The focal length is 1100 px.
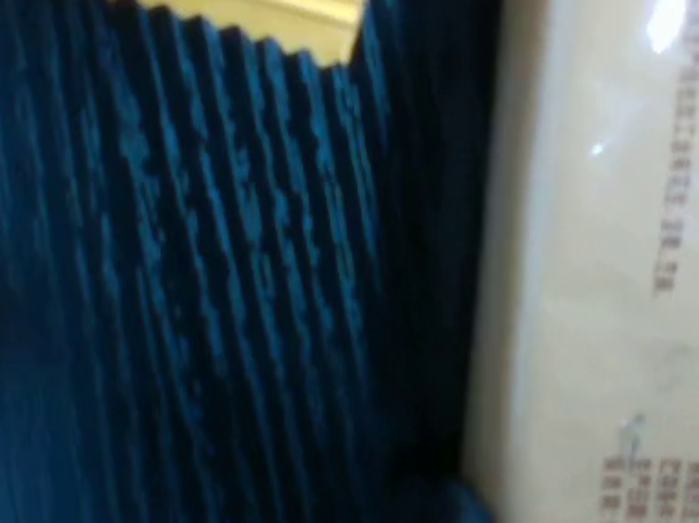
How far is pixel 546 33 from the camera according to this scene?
0.102 m

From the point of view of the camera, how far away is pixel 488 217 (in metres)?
0.114

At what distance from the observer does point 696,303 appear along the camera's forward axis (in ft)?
0.345

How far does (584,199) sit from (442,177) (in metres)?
0.021

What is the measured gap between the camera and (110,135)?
115 mm

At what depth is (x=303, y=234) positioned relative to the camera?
119mm

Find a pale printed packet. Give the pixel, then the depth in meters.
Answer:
(679, 272), 0.105 meters

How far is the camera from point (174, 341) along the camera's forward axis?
0.392 feet

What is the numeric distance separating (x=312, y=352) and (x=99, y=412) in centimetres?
2.4

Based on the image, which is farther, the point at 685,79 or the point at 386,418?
the point at 386,418

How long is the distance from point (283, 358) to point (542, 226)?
0.110 feet

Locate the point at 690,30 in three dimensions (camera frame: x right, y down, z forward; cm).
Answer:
(3.0, -2.0, 10.0)

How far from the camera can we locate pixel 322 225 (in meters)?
0.119

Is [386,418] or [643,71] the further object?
[386,418]

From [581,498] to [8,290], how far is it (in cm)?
6.3

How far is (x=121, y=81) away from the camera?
0.375 feet

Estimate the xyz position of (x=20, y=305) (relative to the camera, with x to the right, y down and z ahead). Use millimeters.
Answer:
(-35, 5, 117)
